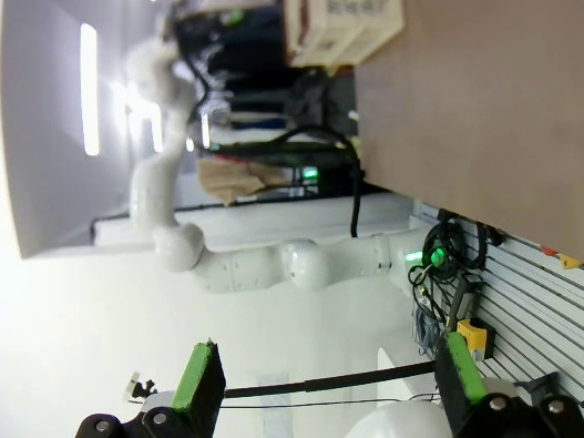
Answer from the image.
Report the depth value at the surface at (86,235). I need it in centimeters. roughly 231.8 centimeters
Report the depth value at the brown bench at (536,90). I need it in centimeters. roughly 38.1 centimeters
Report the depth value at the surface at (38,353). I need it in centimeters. roughly 198.3 centimeters
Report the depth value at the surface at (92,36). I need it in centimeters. roughly 236.1 centimeters
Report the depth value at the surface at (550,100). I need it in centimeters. roughly 36.0 centimeters
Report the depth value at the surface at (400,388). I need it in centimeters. roughly 105.1 centimeters
